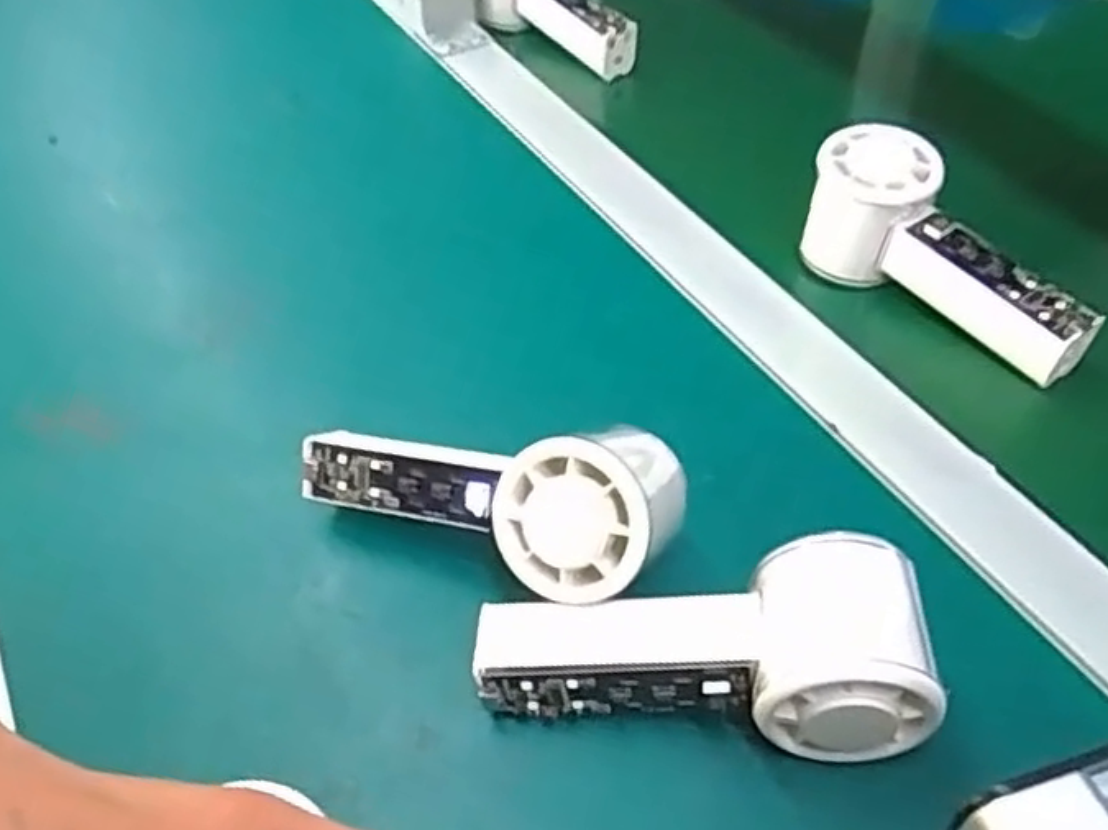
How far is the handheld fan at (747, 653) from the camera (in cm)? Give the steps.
Edges: (482, 703), (923, 609)
True span ≈ 15.5 cm
Apparent span = sqrt((923 - 482)^2 + (703 - 609)^2) = 451 px
Focal length ≈ 1000 px
Depth = focal length * true span / apparent span = 1000 * 15.5 / 451 = 34.4 cm
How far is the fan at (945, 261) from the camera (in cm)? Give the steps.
Edges: (815, 178), (1105, 322)
True span ≈ 15.3 cm
Apparent span = sqrt((1105 - 815)^2 + (322 - 178)^2) = 324 px
Depth = focal length * true span / apparent span = 1000 * 15.3 / 324 = 47.2 cm
